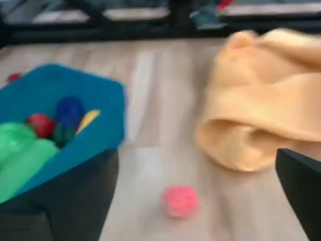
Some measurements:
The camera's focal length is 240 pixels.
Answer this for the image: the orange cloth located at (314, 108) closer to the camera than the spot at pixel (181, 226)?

No

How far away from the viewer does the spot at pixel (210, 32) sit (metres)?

About 0.465 metres from the camera.

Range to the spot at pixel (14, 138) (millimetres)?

It's 240 millimetres away.

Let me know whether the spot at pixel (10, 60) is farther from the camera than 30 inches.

No

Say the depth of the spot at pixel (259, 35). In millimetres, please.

Close to 463 millimetres.

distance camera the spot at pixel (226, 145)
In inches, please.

It's 9.7 inches away.

